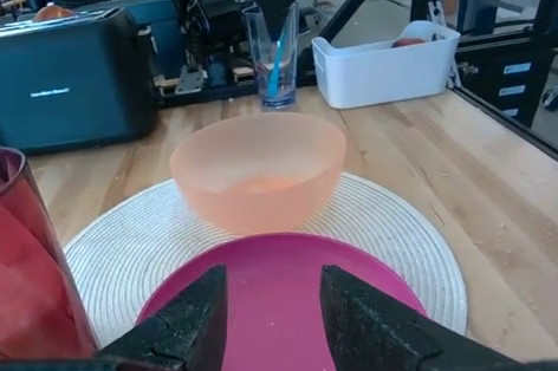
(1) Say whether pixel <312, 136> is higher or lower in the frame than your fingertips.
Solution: higher
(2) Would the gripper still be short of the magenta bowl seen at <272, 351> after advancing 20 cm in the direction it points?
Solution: nope
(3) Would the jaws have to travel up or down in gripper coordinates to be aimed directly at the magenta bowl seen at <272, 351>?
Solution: down
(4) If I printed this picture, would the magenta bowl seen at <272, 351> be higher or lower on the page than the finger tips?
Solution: lower
